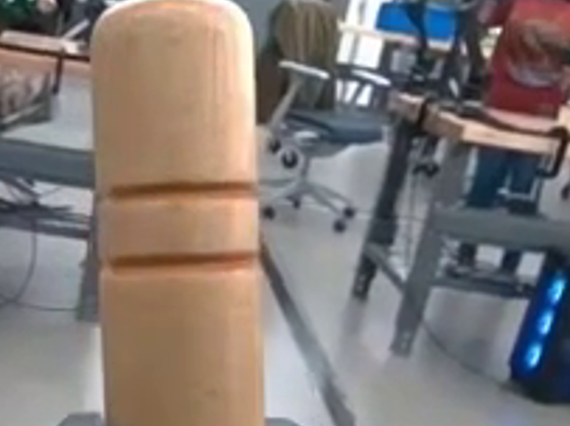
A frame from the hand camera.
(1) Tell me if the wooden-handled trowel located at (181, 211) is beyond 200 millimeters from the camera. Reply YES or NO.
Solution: NO.
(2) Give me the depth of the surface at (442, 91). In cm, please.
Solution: 366.7 centimeters.
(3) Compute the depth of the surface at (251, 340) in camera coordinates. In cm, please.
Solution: 9.4 centimeters.
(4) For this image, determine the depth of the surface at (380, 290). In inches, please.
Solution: 163.7 inches.
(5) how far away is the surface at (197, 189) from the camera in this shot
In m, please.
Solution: 0.092 meters.
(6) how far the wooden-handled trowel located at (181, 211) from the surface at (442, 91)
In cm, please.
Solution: 365.0 centimeters.
